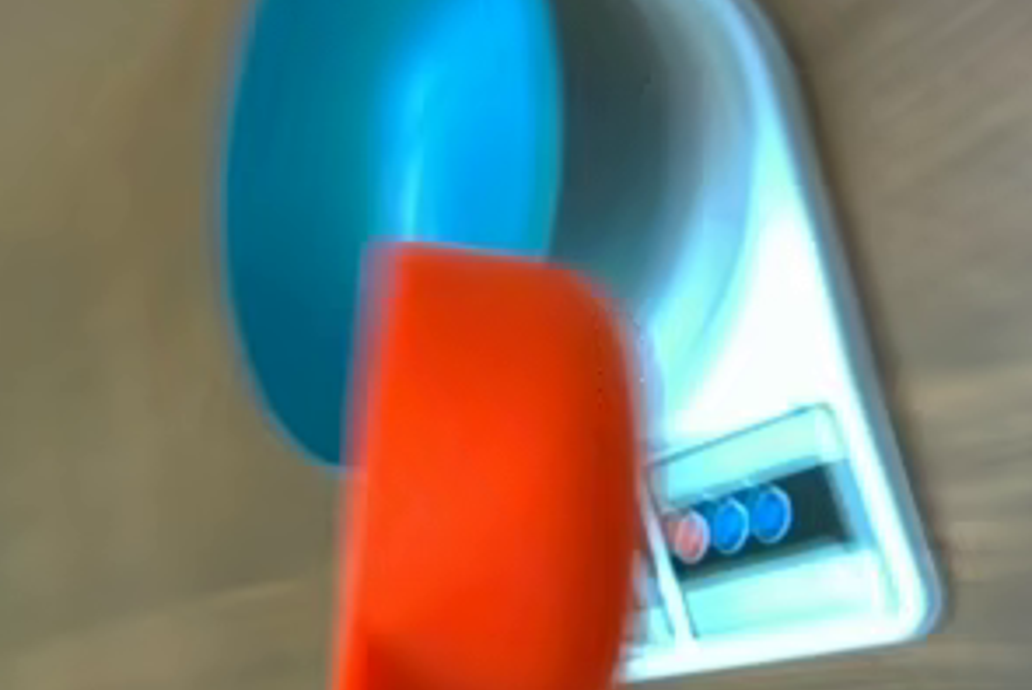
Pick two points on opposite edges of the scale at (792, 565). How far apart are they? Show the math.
Physical size ≈ 17.3 cm
Opposite edges: (757, 6), (783, 660)
Size in the image = √((783 - 757)² + (660 - 6)²) = 655 px
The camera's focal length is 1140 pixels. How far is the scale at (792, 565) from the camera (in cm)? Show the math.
Distance = focal length · physical size / size in the image = 1140 · 17.3 / 655 = 30.1 cm
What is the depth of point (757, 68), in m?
0.292
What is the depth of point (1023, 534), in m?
0.264
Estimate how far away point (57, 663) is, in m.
0.853
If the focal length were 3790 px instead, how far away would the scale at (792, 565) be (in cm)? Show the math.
Distance = focal length · physical size / size in the image = 3790 · 17.3 / 655 = 100.1 cm
